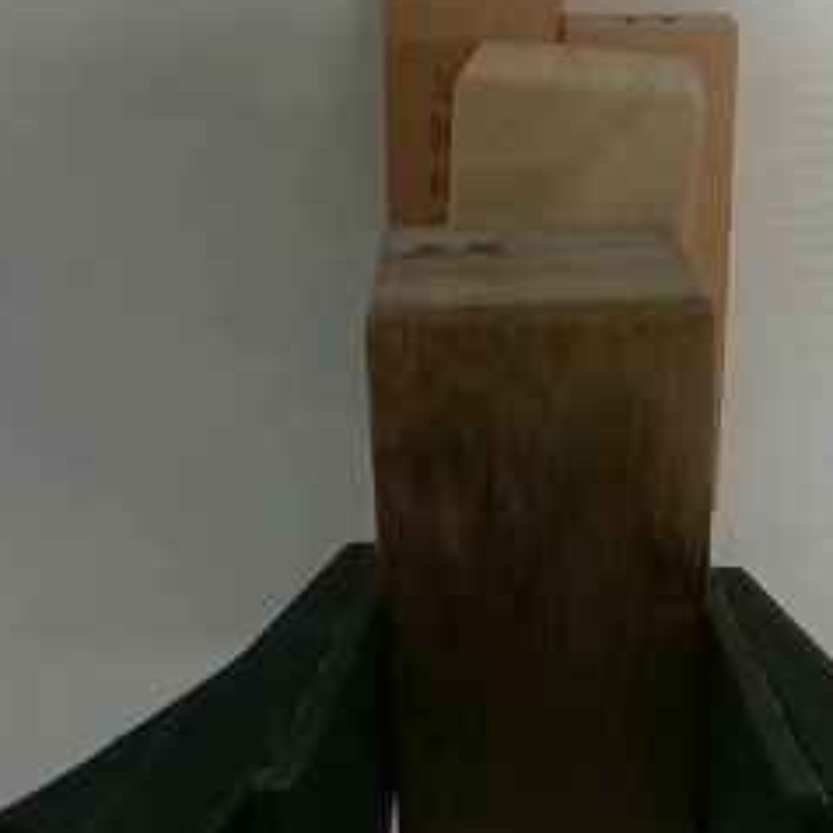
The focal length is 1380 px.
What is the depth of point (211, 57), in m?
0.208
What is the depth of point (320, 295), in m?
0.221
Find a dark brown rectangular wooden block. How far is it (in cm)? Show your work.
Pixel: (537, 355)
Opposite edges: (382, 557), (704, 552)
Apparent span = √((704 − 382)² + (557 − 552)²) = 322 px
Actual span ≈ 2.9 cm
Depth = focal length × actual span / apparent span = 1380 × 2.9 / 322 = 12.4 cm
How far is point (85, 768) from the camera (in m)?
0.087
